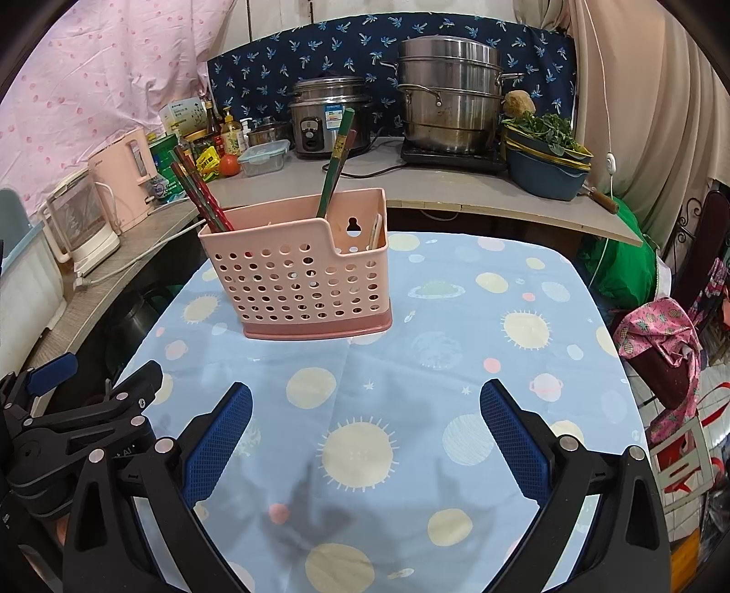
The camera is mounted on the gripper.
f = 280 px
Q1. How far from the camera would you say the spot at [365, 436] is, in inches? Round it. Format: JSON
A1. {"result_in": 9}

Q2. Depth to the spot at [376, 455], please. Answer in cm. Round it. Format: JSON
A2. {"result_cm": 22}

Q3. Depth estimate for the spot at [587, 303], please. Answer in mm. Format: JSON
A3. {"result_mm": 331}

